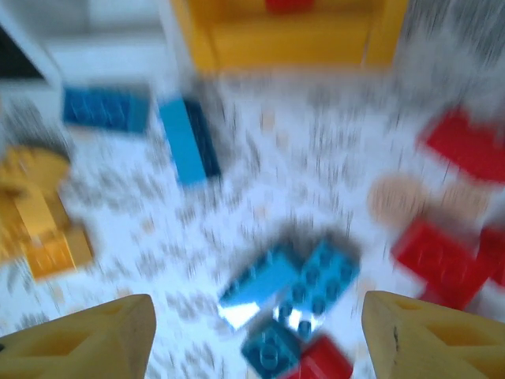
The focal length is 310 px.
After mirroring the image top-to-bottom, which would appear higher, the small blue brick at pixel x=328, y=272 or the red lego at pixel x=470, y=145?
The small blue brick
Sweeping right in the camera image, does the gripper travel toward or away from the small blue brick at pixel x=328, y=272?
Toward
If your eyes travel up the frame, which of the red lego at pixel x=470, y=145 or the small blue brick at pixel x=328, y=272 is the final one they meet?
The red lego
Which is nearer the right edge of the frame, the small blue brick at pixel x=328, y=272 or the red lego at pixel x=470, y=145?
The red lego
